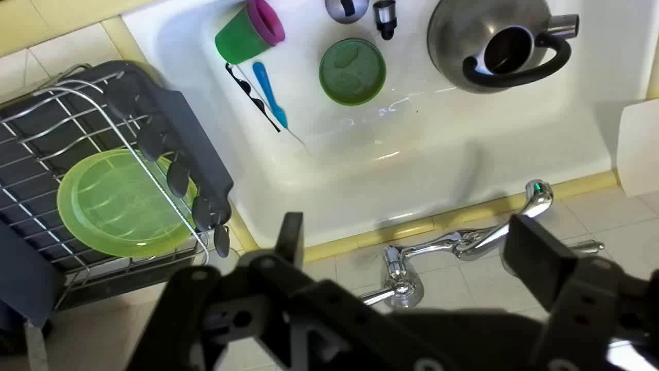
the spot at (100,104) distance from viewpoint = 48 cm
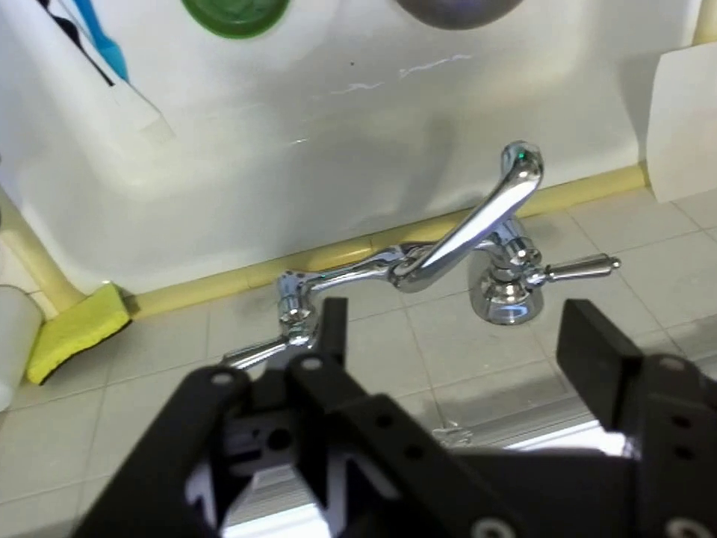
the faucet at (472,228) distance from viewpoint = 41 cm
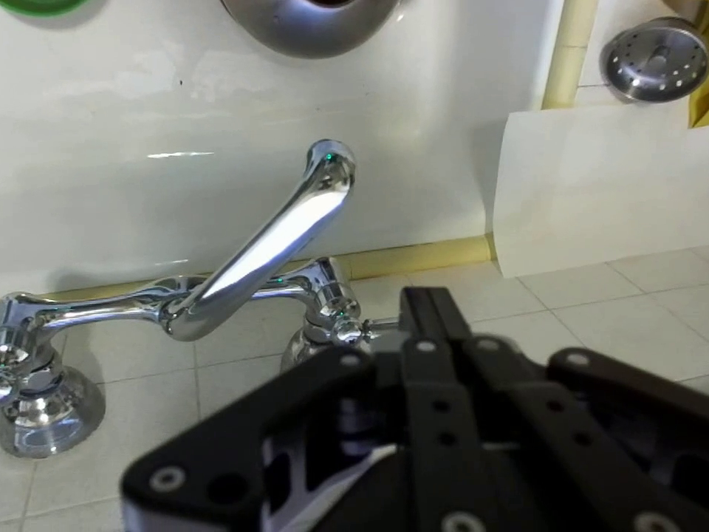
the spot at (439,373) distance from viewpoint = 12 cm
